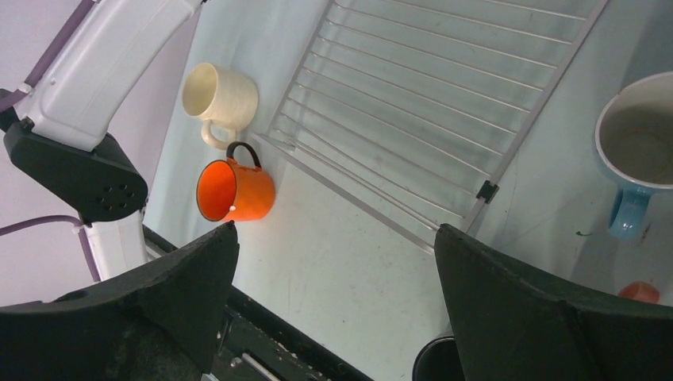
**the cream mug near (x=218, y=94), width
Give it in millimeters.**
Around 121 mm.

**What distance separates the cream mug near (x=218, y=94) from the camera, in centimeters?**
Around 52.1 cm.

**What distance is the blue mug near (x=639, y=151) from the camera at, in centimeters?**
Around 31.0 cm.

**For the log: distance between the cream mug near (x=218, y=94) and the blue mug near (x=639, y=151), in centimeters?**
Around 51.8 cm.

